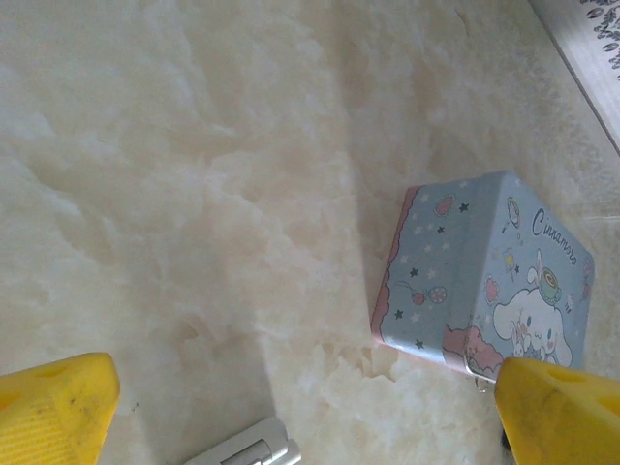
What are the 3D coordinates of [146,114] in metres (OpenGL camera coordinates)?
(-0.076, 0.058, -0.183)

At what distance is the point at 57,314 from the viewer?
161 millimetres

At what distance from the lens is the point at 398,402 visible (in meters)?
0.288

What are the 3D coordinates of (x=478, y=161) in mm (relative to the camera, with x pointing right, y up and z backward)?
(165, 70, -359)

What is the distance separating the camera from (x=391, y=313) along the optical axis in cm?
25.9

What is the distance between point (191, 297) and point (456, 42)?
0.320m

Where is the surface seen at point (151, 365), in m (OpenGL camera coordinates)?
(-0.074, -0.063, -0.183)

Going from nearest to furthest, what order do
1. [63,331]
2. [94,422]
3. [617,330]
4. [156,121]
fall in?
[94,422], [63,331], [156,121], [617,330]

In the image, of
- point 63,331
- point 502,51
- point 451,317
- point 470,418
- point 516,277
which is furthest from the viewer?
point 502,51

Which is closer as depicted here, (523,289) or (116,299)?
(116,299)

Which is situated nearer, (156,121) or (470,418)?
(156,121)

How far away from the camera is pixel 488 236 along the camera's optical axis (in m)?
0.227

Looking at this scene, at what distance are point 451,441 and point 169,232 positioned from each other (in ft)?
0.990

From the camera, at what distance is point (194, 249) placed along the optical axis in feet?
0.645

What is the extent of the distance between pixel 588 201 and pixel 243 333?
1.801ft

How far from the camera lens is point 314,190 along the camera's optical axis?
0.798 feet

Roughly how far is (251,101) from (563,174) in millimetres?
444

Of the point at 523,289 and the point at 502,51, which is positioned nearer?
the point at 523,289

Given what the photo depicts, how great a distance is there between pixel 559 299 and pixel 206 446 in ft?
0.872

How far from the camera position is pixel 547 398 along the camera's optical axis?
0.244 feet

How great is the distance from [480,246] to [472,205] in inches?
1.24

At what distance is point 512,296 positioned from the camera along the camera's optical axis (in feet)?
0.800

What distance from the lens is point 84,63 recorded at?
16.8 cm
